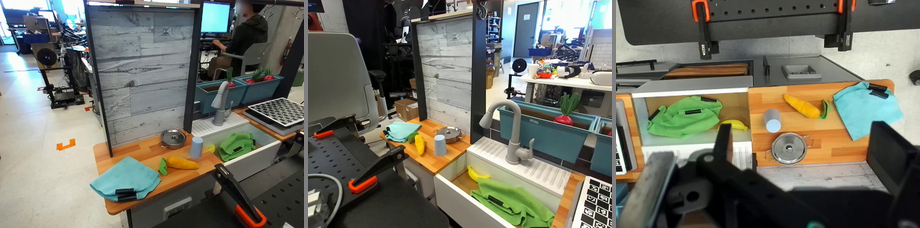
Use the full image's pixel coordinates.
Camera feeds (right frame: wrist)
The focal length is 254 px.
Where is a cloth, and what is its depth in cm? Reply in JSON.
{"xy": [861, 104], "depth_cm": 68.1}
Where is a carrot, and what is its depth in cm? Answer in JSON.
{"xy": [803, 107], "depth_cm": 68.3}
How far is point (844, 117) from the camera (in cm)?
69.6
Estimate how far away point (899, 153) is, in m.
0.117
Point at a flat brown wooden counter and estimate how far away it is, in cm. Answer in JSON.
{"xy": [831, 145], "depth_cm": 73.5}
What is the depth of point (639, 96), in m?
0.757
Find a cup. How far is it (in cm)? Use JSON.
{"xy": [772, 119], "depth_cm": 66.3}
